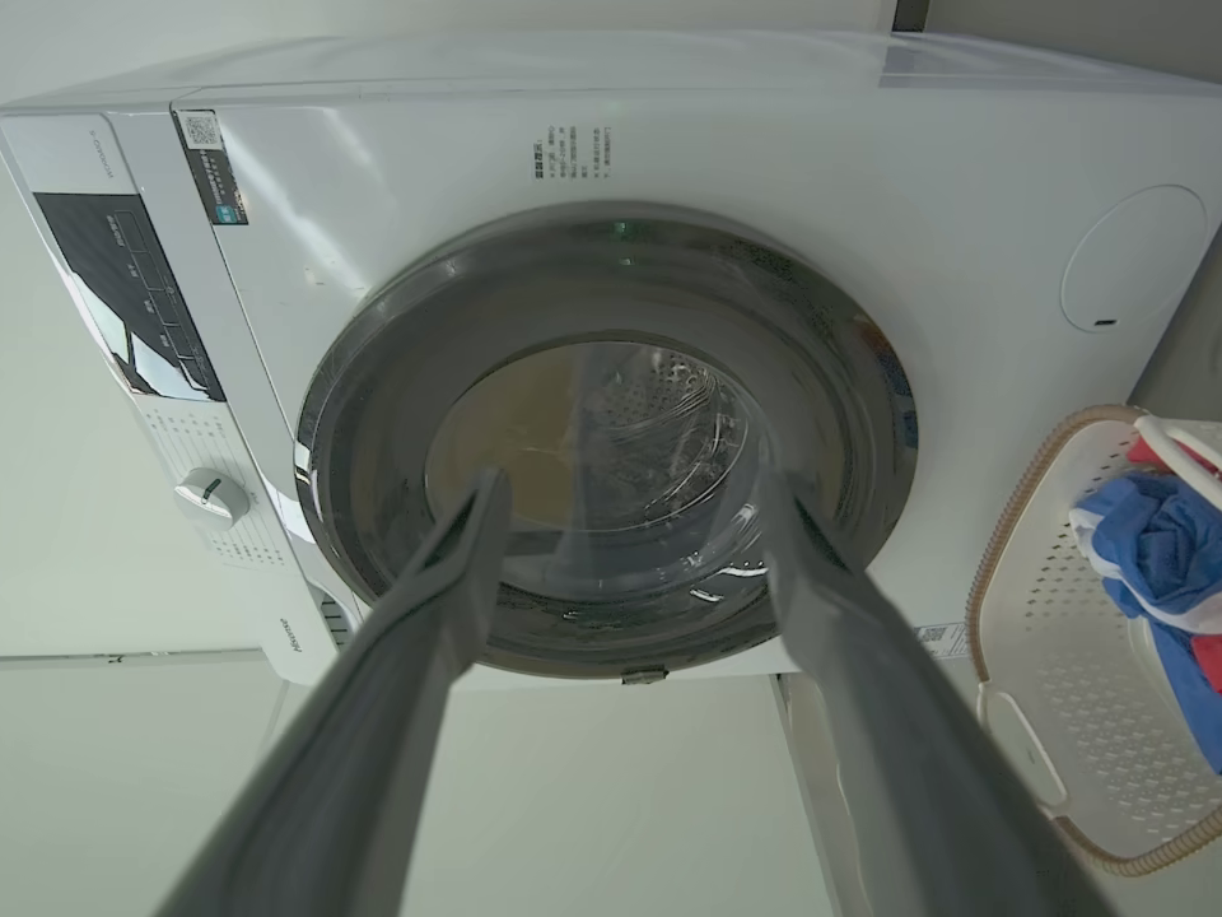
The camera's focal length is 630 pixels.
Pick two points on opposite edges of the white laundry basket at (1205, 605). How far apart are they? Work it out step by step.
Actual span ~ 24.1 cm
Edges: (1205, 423), (1205, 845)
Span in the image = 845 - 423 = 422 px
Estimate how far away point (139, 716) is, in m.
1.423
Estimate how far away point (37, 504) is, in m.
1.233
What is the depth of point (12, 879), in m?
1.131
